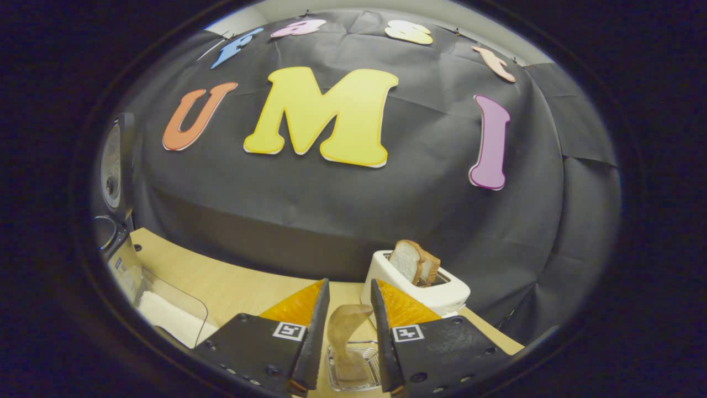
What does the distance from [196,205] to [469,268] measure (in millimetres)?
856

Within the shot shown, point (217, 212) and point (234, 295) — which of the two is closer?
point (234, 295)

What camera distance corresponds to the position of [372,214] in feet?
1.293

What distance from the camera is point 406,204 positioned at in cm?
39.0

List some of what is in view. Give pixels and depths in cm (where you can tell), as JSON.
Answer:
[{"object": "holder", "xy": [353, 370]}, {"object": "wooden spoon", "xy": [346, 326]}, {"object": "cooker", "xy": [113, 244]}, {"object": "white toaster", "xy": [413, 291], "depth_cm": 23.2}]

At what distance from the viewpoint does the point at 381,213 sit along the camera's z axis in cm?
39.4

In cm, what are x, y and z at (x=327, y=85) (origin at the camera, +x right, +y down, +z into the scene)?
(-5.7, -37.3, 35.0)

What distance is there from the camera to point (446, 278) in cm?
27.6

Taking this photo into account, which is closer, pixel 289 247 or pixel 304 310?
pixel 304 310

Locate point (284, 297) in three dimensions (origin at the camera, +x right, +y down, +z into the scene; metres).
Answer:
(-0.154, 0.220, 0.369)

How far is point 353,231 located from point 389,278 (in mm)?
156

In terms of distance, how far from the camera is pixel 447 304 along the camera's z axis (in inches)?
7.84

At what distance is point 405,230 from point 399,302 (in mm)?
324

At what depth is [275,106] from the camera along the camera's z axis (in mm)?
360

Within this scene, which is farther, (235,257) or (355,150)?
(235,257)

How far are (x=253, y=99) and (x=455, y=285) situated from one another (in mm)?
684

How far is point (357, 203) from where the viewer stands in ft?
1.279

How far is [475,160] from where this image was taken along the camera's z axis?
1.169 ft
